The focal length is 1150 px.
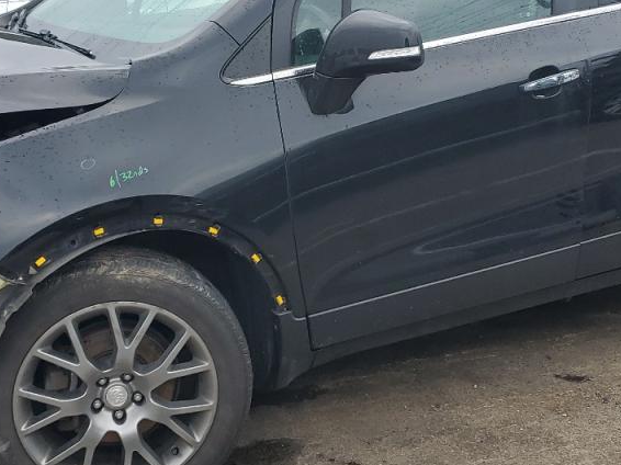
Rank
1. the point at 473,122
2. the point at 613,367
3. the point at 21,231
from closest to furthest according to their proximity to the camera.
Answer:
the point at 21,231, the point at 473,122, the point at 613,367

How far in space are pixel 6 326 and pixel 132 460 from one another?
1.83 feet

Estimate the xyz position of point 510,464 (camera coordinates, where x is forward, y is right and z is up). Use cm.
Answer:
(371, 64, -74)

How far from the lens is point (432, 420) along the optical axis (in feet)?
13.2

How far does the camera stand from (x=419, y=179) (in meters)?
3.65

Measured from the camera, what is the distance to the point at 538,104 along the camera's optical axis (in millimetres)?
3837

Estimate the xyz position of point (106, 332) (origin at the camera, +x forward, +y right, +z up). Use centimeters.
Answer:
(324, -58, -28)

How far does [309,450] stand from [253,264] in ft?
2.47

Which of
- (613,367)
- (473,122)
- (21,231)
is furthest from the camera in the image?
(613,367)

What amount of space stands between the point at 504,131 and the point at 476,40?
1.03 ft

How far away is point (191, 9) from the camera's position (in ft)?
11.9

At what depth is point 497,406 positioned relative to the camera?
163 inches

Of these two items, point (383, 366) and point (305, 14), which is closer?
point (305, 14)

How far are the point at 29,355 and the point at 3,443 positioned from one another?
10.3 inches

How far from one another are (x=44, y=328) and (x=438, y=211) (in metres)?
1.32

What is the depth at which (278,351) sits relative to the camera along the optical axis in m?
3.60

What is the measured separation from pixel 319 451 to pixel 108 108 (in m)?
1.37

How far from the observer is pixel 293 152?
11.2 ft

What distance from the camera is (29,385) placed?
318 cm

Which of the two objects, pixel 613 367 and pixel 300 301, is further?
pixel 613 367

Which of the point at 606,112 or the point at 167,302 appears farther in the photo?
the point at 606,112

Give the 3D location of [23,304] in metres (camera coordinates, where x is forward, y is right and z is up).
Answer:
(3.12, -0.79, -0.20)

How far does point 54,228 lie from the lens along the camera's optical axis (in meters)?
3.08
